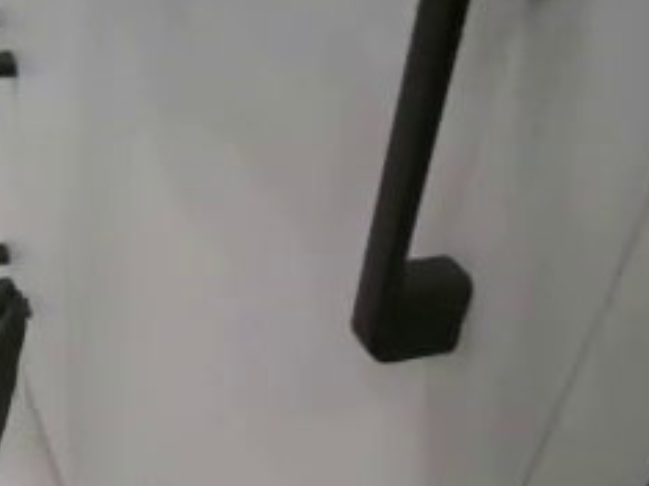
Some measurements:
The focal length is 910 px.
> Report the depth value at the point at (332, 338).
22.1 centimeters or so.
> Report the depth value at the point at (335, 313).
21.8 centimeters or so.
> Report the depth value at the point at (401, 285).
16.9 centimeters or so.
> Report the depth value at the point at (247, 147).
25.2 centimeters or so.
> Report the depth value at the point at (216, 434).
32.0 centimeters or so.
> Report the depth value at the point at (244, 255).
26.6 centimeters or so.
